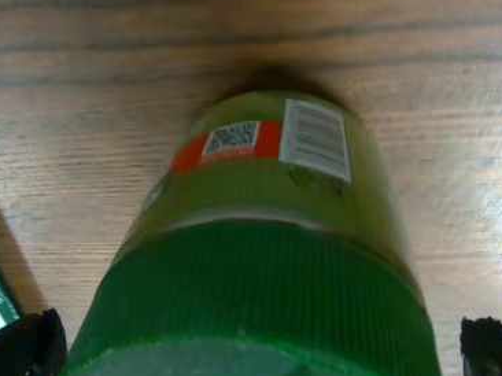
Shift needed to aim at the green lid @ (254, 330), excluding any forward motion in centimetres? Format: JSON Positive means right and up.
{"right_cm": 0.1, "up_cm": 3.1}
Please report the distance between the lens and the green lid @ (254, 330). Answer in centimetres. Format: JSON
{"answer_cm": 5.6}
